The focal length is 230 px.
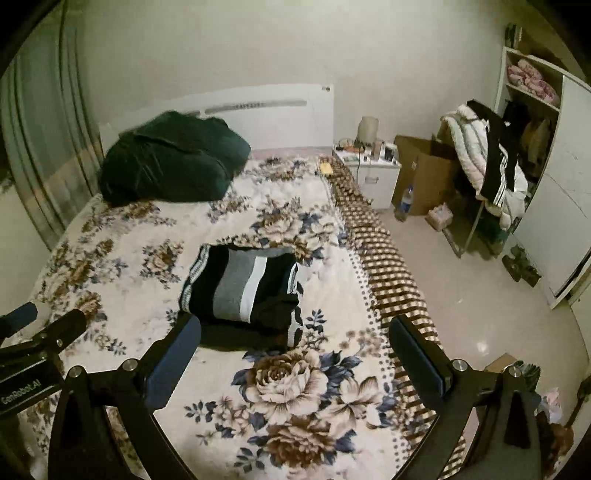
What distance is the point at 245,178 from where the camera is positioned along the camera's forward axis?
108.2 cm

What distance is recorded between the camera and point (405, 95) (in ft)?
4.216

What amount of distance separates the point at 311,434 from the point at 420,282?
1.155 m

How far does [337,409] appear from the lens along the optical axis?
1.255 feet

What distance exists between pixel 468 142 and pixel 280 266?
1472 mm

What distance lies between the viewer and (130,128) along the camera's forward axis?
3.804 feet

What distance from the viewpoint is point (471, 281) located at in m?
1.198

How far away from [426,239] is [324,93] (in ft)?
4.108

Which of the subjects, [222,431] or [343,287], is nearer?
[222,431]

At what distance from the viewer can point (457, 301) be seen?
110.6 centimetres

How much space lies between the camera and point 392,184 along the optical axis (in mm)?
1446

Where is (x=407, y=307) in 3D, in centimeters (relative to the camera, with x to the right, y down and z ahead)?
(30.7, 15.2, 54.6)

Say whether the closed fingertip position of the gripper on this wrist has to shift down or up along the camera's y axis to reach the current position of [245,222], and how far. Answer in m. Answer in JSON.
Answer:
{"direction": "up", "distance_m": 0.142}

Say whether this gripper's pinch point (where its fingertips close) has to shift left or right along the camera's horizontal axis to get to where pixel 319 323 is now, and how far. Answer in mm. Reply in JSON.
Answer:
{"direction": "right", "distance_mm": 62}

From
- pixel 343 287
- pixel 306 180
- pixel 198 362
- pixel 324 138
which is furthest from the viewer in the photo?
pixel 324 138

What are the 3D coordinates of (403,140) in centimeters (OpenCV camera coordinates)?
(84.0, -83.7, 144.7)

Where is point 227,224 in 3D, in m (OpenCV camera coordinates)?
(-0.246, -0.098, 0.823)

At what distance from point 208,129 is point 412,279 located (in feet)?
3.902

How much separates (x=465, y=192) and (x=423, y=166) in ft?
1.349

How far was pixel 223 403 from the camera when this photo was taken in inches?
15.37

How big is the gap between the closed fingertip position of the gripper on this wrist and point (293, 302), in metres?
0.358

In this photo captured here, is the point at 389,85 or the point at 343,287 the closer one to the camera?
the point at 343,287

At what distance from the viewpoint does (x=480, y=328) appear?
0.950m

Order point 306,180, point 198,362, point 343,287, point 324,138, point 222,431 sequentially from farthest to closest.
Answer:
1. point 324,138
2. point 306,180
3. point 343,287
4. point 198,362
5. point 222,431

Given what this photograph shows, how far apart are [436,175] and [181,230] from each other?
1.615 meters

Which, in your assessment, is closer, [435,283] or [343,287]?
[343,287]

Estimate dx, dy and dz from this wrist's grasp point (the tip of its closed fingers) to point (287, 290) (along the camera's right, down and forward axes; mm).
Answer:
(-14, 47, 350)
